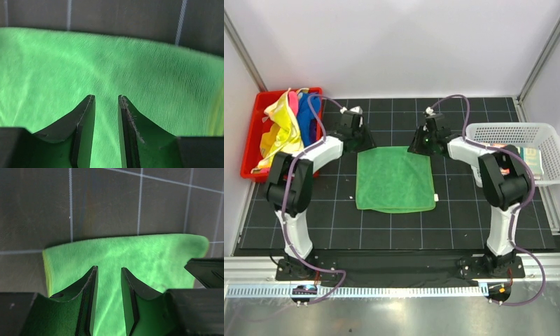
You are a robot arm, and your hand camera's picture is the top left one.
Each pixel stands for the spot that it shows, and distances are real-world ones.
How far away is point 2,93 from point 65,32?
0.145 meters

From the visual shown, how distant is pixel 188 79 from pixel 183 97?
1.5 centimetres

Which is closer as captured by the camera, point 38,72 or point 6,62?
point 38,72

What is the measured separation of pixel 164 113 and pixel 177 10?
84 mm

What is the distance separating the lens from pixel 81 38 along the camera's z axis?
0.642 ft

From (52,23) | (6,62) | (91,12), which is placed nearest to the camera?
(91,12)

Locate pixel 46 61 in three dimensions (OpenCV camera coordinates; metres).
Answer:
(-0.076, -0.026, 0.228)

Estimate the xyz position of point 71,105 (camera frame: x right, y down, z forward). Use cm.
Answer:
(-4.5, 2.4, 22.2)

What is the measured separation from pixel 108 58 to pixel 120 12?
0.142 feet

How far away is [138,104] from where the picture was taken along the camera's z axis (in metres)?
0.182

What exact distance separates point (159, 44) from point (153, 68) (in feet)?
0.066

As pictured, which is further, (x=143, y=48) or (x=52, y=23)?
(x=52, y=23)

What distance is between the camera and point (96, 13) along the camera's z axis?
0.181m

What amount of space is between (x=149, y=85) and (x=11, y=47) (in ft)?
0.624

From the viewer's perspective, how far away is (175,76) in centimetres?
15.9

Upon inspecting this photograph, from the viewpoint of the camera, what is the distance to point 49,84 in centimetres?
23.4

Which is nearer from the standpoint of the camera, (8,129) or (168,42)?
(8,129)

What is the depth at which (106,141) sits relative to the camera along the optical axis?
0.201m

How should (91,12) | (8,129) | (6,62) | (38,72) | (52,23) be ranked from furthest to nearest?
(6,62) → (38,72) → (52,23) → (91,12) → (8,129)

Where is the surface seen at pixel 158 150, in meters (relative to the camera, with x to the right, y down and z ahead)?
(0.010, 0.015, 0.045)

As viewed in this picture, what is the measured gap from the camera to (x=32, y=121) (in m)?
0.255

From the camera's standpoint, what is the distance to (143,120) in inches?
3.79

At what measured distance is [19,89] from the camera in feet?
0.853
